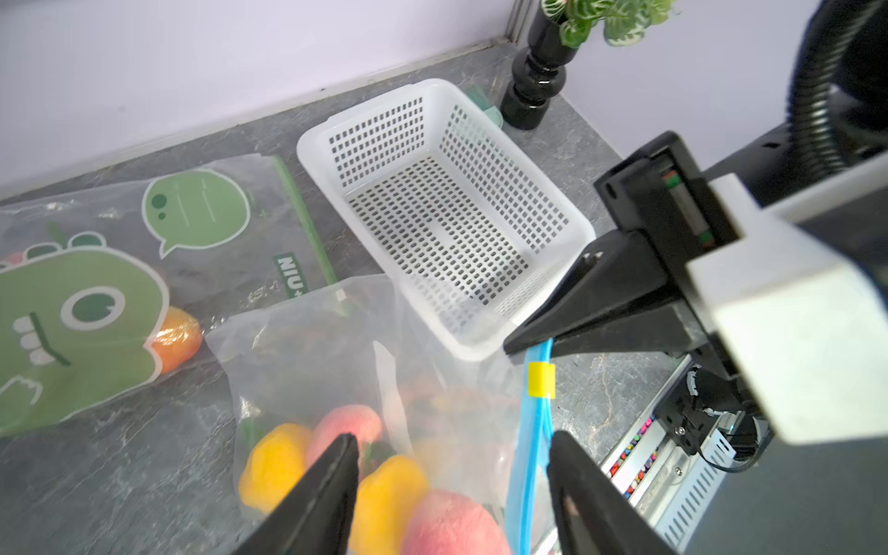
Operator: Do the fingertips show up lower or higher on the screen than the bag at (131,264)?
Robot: lower
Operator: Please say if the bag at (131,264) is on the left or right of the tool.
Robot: left
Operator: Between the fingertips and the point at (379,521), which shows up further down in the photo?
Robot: the point at (379,521)
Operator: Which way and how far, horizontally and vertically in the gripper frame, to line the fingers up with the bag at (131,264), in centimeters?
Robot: 34.1 centimeters left / 5.5 centimeters down
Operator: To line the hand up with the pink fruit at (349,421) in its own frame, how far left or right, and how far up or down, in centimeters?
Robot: 8.4 centimeters left / 13.9 centimeters down
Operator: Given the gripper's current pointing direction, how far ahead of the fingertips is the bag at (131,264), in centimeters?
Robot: around 24.0 centimeters
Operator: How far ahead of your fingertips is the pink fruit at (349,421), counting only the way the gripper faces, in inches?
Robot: around 4.9 inches
